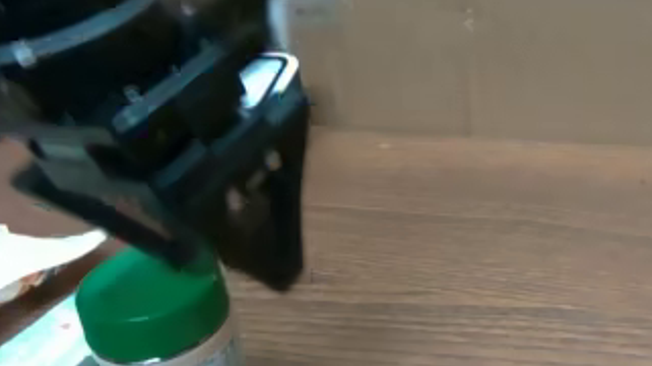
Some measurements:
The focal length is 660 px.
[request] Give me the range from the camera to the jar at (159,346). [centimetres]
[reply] approximately 30.8 centimetres
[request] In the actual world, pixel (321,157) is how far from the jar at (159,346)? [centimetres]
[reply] approximately 34.8 centimetres
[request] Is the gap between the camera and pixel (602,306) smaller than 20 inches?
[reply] yes
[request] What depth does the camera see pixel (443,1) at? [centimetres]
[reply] approximately 59.5 centimetres
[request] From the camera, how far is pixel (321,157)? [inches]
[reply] approximately 25.0 inches
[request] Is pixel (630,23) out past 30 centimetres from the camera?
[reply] yes
